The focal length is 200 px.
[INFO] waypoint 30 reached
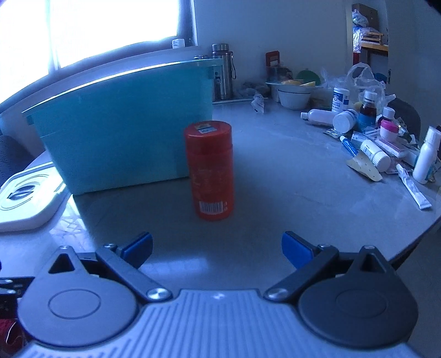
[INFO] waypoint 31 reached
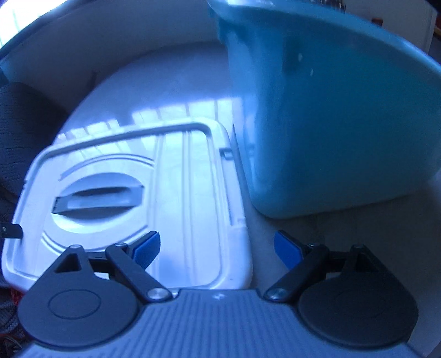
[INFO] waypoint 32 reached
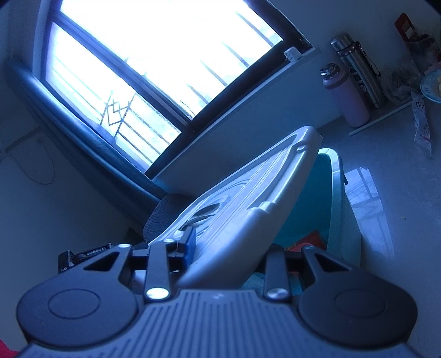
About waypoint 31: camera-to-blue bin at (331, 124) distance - 89 mm
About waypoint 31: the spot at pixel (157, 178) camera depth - 205 mm
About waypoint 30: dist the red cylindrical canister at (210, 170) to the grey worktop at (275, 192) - 117 mm
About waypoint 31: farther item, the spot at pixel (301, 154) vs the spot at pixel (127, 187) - The spot at pixel (127, 187)
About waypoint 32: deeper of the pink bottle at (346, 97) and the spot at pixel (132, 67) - The spot at pixel (132, 67)
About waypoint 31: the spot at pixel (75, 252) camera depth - 73 mm
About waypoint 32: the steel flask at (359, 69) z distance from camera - 387 mm
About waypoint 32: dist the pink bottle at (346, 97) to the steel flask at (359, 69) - 99 mm
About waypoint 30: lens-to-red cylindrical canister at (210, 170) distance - 201 mm
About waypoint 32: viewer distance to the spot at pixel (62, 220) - 1390 mm
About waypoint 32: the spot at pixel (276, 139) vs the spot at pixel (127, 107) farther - The spot at pixel (127, 107)
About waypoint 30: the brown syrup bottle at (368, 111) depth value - 363 mm
